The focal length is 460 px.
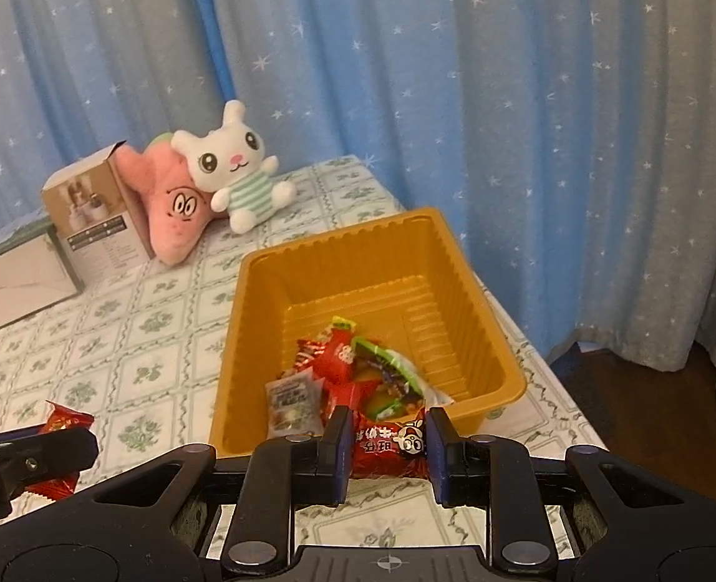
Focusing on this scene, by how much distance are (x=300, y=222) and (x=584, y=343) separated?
3.266 feet

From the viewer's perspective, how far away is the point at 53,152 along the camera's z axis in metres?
0.881

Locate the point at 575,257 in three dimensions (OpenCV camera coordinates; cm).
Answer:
(54.0, -8.7, 107.5)

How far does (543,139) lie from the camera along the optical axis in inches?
33.94

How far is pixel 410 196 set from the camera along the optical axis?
966 millimetres

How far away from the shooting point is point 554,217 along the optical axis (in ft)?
3.239

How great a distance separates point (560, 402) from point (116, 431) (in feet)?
1.354

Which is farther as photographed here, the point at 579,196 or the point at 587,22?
the point at 579,196

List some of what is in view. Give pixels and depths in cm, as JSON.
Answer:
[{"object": "orange plastic tray", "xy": [322, 262], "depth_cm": 49.2}, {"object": "dark floor", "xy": [640, 406], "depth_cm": 109.2}, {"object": "pink plush", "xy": [175, 206], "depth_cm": 66.4}, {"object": "white rabbit plush", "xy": [241, 169], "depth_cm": 64.4}]

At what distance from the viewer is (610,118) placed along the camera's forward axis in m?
0.838

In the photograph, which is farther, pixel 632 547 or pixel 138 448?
pixel 138 448

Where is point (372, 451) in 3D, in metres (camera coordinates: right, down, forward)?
(0.004, 0.044, 0.123)

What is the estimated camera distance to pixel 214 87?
0.766 m

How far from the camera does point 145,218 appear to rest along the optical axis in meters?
0.699

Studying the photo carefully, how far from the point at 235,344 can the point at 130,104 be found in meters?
0.729

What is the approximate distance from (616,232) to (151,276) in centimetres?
101.9

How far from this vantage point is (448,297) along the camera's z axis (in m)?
0.415
